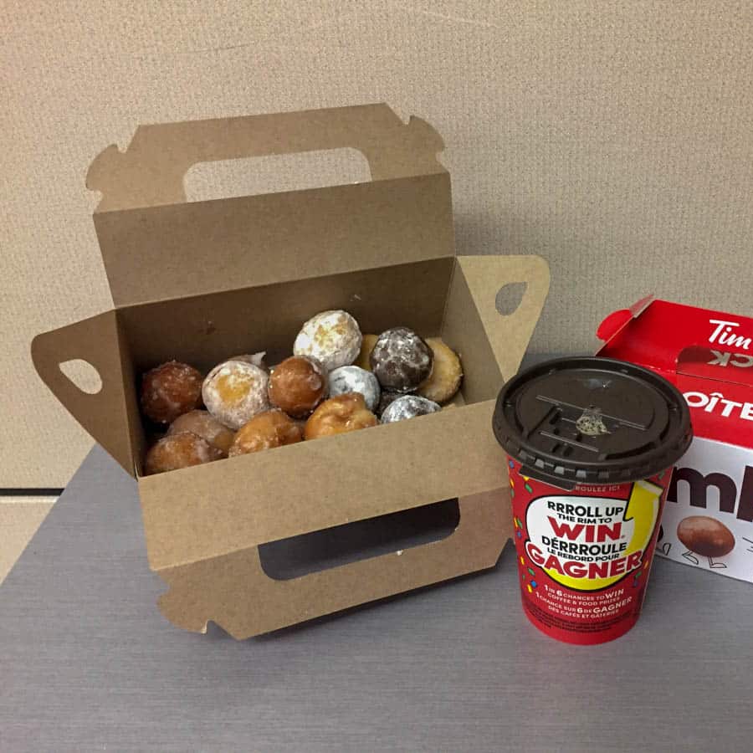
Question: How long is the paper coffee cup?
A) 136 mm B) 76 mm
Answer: A

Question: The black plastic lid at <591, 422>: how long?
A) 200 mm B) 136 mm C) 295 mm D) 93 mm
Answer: D

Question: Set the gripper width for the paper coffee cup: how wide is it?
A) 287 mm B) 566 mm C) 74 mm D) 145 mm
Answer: C

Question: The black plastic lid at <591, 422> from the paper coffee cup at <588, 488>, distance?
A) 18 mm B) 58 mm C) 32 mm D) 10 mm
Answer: C

